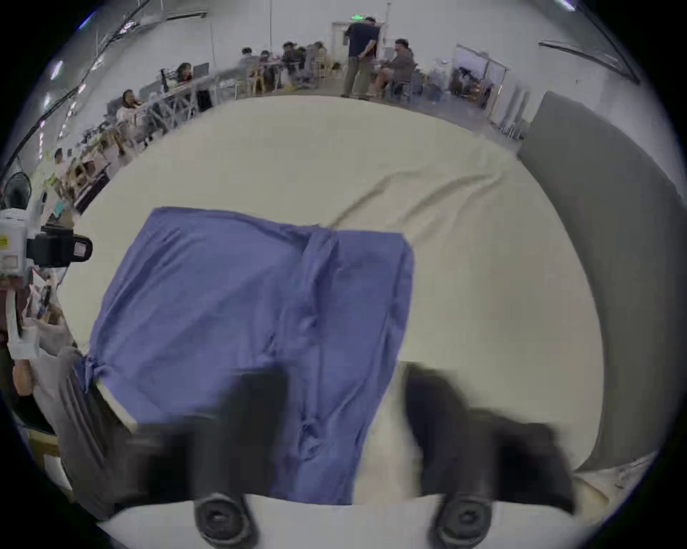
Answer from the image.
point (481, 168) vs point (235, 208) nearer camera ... point (235, 208)
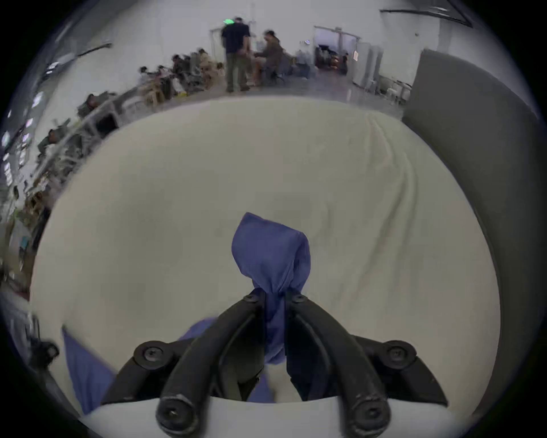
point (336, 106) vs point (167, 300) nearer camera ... point (167, 300)
